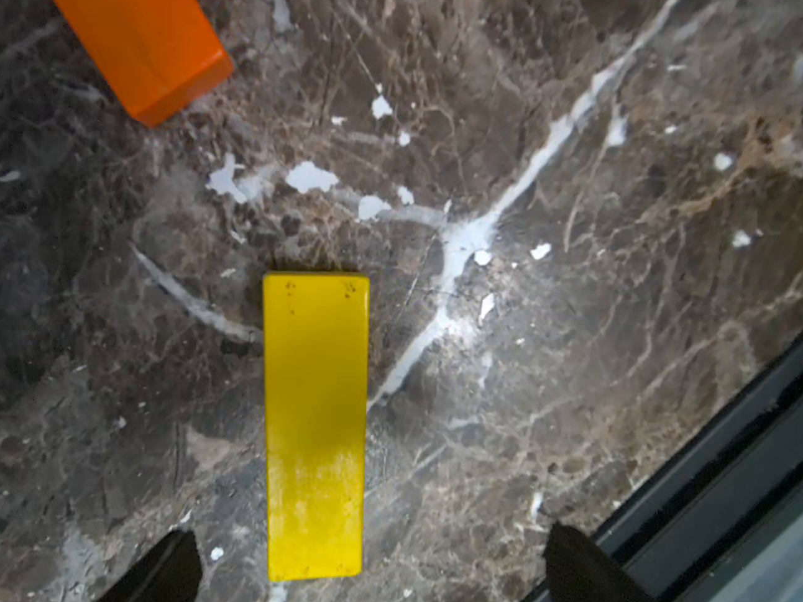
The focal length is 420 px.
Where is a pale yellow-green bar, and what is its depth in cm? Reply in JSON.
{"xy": [316, 305], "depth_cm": 11.8}
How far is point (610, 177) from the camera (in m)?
0.136
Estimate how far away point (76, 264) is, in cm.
12.2
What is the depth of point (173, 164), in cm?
12.1
